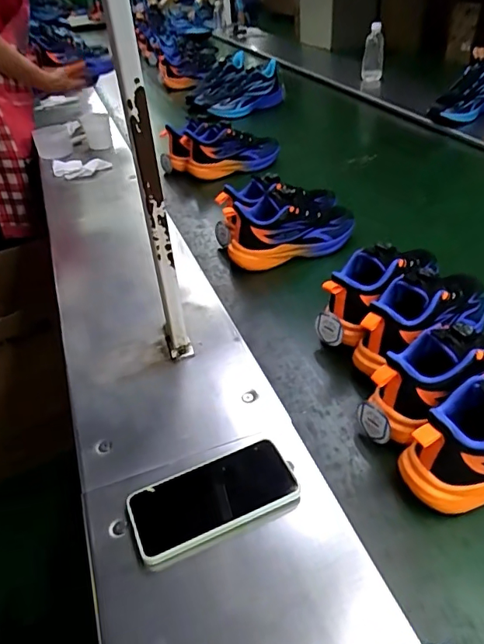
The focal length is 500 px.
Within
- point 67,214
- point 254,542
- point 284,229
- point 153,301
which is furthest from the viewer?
point 67,214

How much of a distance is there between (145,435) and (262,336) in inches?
9.08

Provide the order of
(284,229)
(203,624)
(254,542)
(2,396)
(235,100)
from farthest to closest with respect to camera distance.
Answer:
(235,100) > (2,396) > (284,229) > (254,542) > (203,624)

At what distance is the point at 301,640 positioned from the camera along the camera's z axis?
39.9 cm

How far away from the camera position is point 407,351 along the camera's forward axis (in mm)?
558

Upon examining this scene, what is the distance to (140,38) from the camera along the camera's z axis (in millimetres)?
2445

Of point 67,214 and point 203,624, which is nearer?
point 203,624

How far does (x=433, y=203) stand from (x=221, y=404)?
75.0 cm

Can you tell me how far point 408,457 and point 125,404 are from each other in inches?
13.09

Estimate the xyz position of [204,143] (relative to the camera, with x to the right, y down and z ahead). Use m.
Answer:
(-0.087, -0.416, 1.157)

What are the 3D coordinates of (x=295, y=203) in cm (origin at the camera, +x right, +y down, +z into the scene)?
(9.2, -20.5, 86.2)

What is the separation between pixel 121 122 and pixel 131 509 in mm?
1431

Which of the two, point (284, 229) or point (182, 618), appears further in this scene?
point (284, 229)

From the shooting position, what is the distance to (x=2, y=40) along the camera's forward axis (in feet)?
4.287

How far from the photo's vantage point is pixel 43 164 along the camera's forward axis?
1297 mm

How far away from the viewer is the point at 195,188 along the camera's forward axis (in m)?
1.201

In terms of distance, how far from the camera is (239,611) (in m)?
0.424

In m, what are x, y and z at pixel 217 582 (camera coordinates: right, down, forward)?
(-0.022, 0.232, 0.445)

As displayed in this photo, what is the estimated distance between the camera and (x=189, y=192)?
120.6cm

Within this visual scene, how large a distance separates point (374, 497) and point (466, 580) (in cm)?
10.4

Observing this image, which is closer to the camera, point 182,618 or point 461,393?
point 182,618

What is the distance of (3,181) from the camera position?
4.643ft

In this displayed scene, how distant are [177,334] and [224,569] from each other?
0.300m
